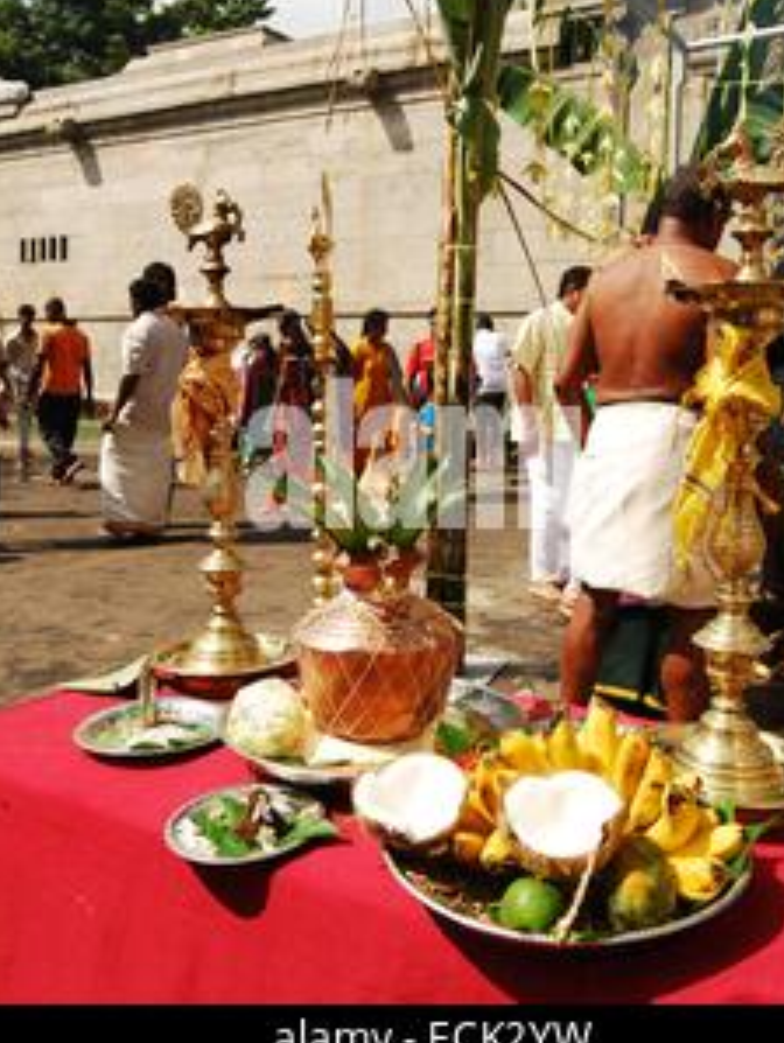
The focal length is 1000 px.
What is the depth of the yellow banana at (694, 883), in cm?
143.8
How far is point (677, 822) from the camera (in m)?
1.52
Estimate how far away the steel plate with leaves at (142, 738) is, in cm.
208.2
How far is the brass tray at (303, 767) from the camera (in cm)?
179.7
